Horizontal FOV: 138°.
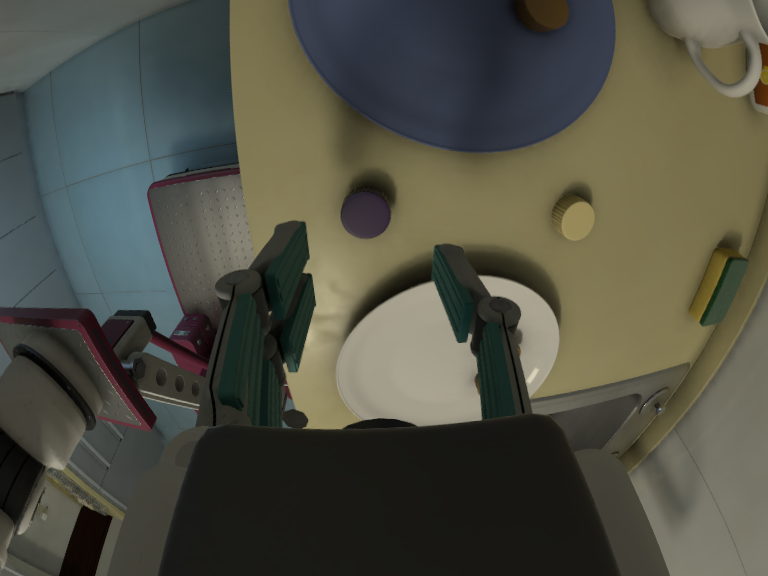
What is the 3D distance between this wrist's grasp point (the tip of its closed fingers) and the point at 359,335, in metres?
0.111

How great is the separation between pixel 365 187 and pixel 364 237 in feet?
0.103

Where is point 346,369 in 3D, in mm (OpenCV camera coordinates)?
(-31, 67, 255)

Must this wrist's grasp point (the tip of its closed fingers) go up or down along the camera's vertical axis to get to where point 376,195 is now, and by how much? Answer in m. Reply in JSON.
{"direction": "up", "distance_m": 0.052}

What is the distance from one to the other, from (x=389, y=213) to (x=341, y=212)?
0.029 meters

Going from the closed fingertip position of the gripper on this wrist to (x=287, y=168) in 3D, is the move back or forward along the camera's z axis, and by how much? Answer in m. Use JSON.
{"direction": "forward", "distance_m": 0.052}

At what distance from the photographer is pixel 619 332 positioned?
27.9 centimetres

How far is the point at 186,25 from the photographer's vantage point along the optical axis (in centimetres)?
69.6

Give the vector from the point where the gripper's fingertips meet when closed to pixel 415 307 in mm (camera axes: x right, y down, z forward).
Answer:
(28, 17, 100)

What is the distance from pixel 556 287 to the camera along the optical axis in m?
0.243

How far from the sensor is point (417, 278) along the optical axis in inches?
9.15

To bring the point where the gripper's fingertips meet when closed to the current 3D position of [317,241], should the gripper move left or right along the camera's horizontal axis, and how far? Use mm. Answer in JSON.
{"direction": "left", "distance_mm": 41}

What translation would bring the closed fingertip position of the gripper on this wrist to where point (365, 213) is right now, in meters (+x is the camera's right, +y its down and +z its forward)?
(-0.006, -0.042, 0.055)

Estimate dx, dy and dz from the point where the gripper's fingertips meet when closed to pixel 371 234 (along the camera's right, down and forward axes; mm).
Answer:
(-3, -30, 63)

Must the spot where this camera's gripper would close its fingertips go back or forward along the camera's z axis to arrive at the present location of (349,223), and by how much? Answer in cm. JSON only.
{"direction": "forward", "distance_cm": 5.8}

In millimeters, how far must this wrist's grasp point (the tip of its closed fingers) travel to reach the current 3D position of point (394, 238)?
89

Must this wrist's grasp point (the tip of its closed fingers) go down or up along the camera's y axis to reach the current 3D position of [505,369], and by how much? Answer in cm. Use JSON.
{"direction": "down", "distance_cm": 2.4}

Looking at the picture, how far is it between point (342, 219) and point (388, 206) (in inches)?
1.14

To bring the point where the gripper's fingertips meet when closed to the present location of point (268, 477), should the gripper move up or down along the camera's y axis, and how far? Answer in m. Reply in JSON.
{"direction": "down", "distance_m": 0.016}

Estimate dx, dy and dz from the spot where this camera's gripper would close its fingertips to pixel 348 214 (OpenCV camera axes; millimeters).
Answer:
(-17, -42, 55)
